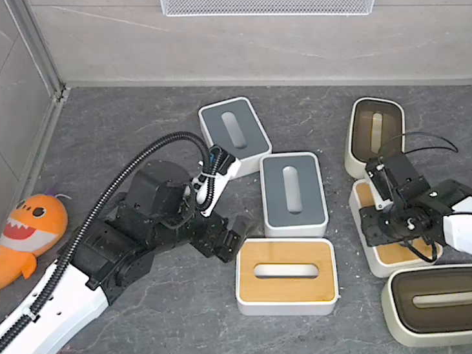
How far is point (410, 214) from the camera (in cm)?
63.4
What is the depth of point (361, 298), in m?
0.880
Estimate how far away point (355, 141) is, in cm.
102.9
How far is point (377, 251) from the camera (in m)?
0.843
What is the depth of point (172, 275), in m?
0.907
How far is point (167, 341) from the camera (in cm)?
83.2
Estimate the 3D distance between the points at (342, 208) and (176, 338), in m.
0.420
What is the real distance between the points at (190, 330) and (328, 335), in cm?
24.7
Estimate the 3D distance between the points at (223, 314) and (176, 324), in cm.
8.5
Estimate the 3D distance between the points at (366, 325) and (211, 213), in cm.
41.0
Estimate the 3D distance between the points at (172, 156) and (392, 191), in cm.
56.6
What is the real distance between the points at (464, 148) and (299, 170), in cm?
41.5
